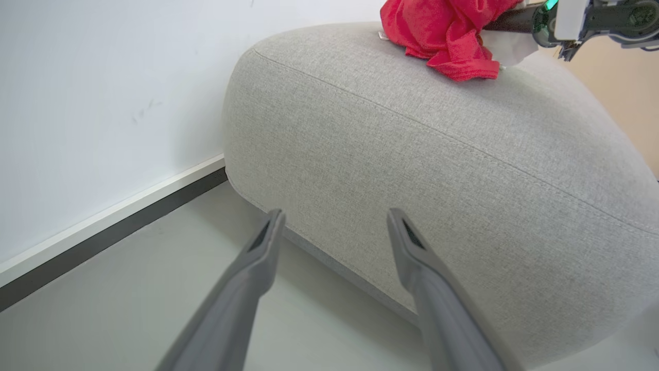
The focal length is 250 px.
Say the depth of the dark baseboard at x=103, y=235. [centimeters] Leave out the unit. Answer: 39.6
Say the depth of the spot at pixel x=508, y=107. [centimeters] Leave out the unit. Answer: 25.0
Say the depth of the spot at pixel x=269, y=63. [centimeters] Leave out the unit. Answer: 30.1
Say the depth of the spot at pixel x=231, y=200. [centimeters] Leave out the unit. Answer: 54.8
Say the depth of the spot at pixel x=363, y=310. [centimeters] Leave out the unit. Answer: 42.6
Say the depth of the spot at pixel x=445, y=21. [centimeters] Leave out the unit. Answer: 26.0
